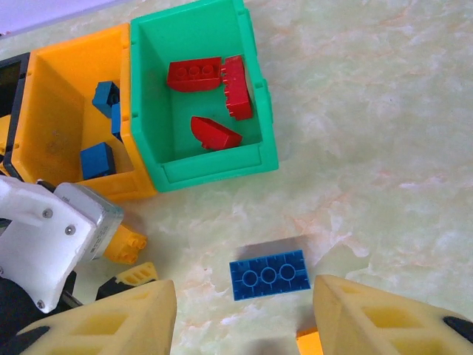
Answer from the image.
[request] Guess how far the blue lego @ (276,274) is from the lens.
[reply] Approximately 24.4 cm
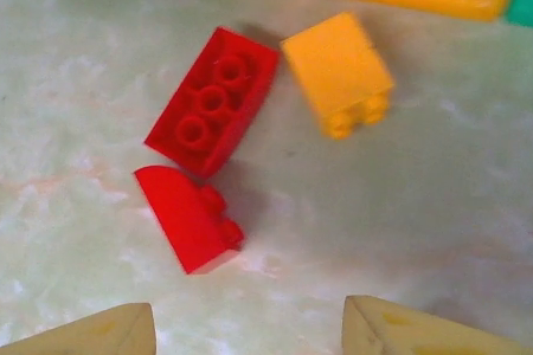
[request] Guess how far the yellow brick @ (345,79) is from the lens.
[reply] Approximately 18.5 cm
